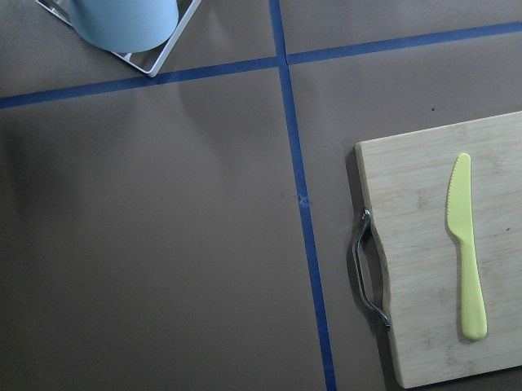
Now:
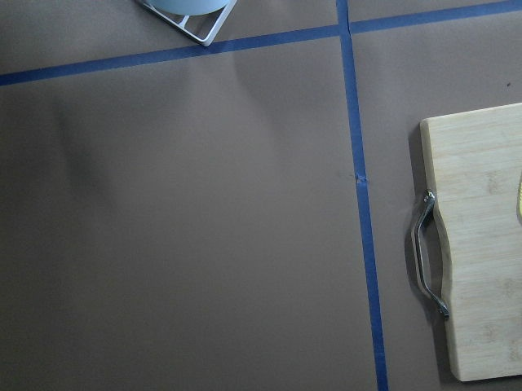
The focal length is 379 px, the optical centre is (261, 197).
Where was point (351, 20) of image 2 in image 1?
[288, 52]
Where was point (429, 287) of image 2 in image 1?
[371, 299]
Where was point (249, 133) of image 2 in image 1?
[196, 159]
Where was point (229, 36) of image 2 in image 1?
[174, 67]
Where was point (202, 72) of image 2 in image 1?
[149, 102]
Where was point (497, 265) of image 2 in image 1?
[430, 276]
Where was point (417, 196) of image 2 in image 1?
[355, 214]
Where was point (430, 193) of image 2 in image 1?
[366, 211]
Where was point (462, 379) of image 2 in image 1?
[405, 386]
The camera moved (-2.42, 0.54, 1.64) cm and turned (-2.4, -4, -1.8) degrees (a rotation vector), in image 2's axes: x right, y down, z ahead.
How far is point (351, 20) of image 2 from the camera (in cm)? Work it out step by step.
Match in image 1: (288, 52)
Lens distortion: small
Corrected for the turn = (288, 52) rotated by (2.4, 4, 1.8) degrees = (320, 34)
Disparity in x = 320 − 351 = -31 px
Pixels from centre = 320 − 261 = 59 px
Depth = (focal length × move right − pixels from centre × move ahead) ÷ disparity = (379 × (-2.42) − 59 × 1.64) ÷ (-31) = (-917.18 − 96.76) ÷ (-31) = -1013.94 ÷ (-31) = 32.7 cm
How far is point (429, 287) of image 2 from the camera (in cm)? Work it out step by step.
Match in image 1: (371, 299)
Lens distortion: small
Corrected for the turn = (371, 299) rotated by (2.4, 4, 1.8) degrees = (396, 288)
Disparity in x = 396 − 429 = -33 px
Pixels from centre = 396 − 261 = 135 px
Depth = (focal length × move right − pixels from centre × move ahead) ÷ disparity = (379 × (-2.42) − 135 × 1.64) ÷ (-33) = (-917.18 − 221.4) ÷ (-33) = -1138.58 ÷ (-33) = 34.5 cm
